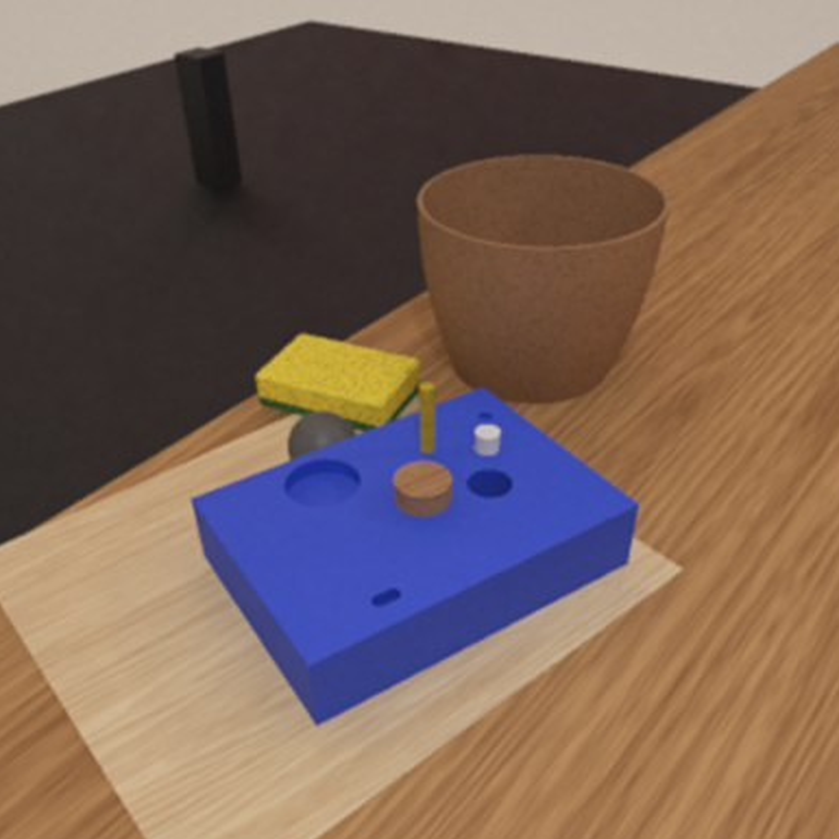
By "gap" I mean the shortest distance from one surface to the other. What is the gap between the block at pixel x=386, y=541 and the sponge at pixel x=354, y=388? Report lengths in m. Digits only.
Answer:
0.04
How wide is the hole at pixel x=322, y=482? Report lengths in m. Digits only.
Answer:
0.04
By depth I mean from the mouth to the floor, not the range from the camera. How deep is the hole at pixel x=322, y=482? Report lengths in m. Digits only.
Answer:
0.01
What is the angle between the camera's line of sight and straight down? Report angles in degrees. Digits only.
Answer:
55
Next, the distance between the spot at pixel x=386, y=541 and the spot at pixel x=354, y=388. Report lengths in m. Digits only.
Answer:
0.17
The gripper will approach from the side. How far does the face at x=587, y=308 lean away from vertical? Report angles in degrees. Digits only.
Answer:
8
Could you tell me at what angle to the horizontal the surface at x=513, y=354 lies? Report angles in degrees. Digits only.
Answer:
77
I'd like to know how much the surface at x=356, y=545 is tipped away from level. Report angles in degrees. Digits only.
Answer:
0
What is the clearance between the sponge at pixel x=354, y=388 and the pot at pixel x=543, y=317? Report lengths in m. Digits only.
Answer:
0.02
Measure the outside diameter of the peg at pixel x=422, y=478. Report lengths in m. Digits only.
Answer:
0.03
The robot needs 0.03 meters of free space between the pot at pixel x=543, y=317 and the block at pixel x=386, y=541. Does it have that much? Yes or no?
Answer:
yes
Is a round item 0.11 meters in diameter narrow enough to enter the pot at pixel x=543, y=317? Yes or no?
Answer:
yes
